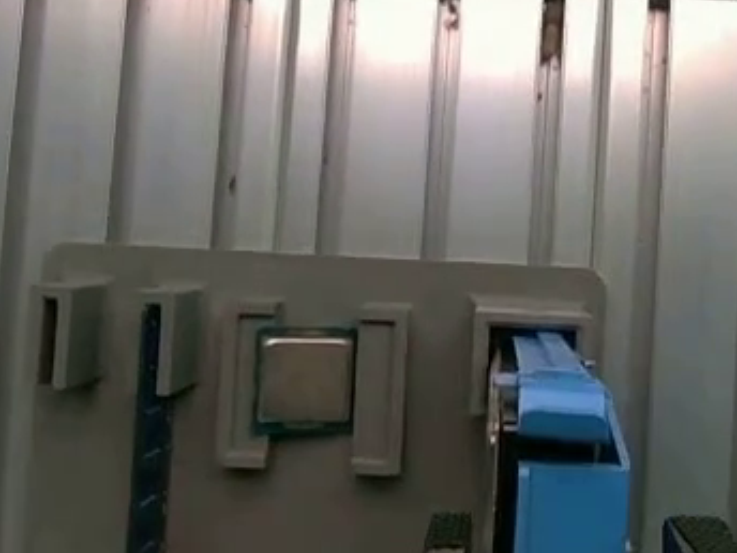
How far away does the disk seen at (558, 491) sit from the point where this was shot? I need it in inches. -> 6.2 in
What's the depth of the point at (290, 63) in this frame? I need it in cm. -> 32.3 cm
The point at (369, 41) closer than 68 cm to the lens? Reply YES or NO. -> YES
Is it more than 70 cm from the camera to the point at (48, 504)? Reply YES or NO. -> NO
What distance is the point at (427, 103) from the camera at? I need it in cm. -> 31.6 cm
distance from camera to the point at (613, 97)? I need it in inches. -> 12.0 in
